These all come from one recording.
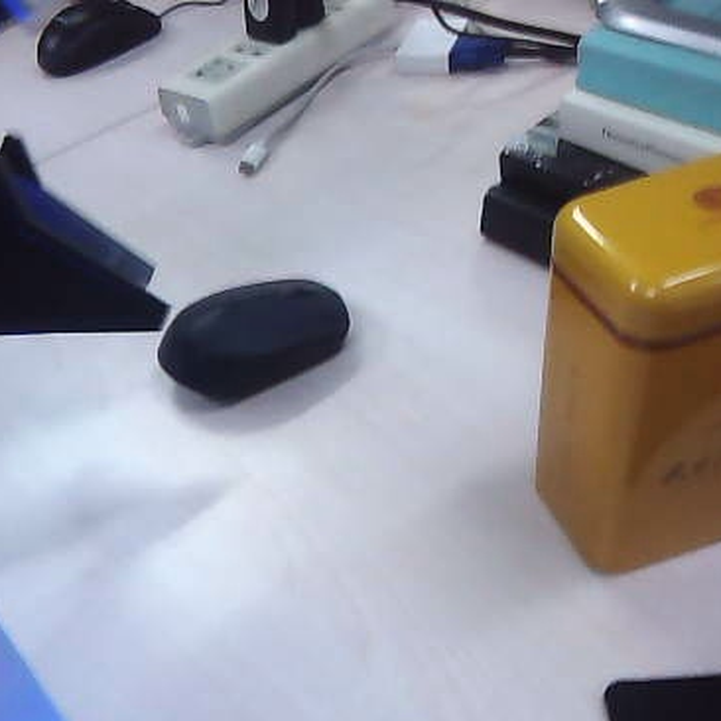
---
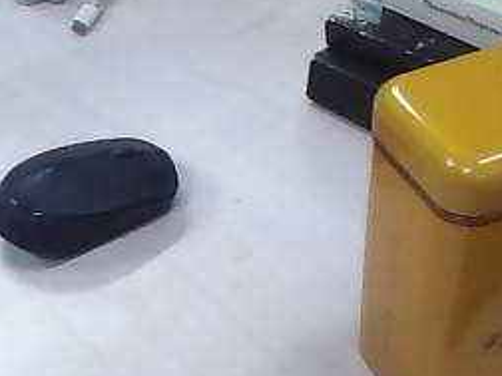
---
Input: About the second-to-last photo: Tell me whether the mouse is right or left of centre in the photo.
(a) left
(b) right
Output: a
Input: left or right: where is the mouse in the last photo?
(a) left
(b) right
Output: a
